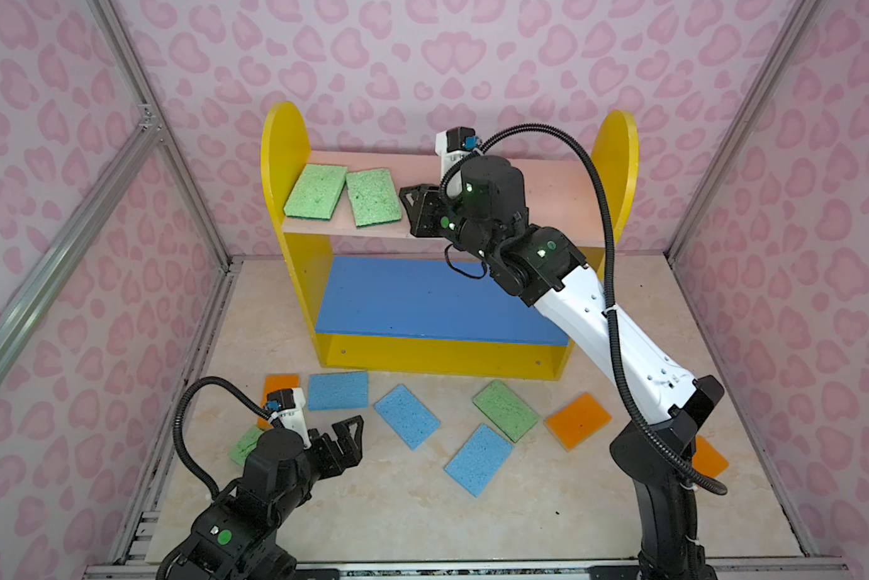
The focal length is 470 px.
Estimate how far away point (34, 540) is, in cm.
68.2
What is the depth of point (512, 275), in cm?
51.8
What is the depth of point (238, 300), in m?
1.163
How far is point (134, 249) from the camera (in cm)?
91.6
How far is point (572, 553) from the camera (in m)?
0.791
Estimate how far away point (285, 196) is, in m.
0.724
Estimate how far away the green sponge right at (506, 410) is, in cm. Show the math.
Real size: about 12.2 cm
Endpoints: (483, 387), (528, 432)
Size in pixels = sqrt((528 - 483)^2 + (432 - 387)^2) = 64 px
Distance = focal length * real size / size in pixels = 470 * 12.2 / 64 = 89.6 cm
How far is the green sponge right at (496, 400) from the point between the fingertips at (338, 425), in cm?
33.2
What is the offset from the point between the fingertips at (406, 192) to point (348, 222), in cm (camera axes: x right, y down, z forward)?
-8.7, 4.5, 0.2
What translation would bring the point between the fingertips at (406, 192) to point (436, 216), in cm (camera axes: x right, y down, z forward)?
4.3, 5.2, -8.8
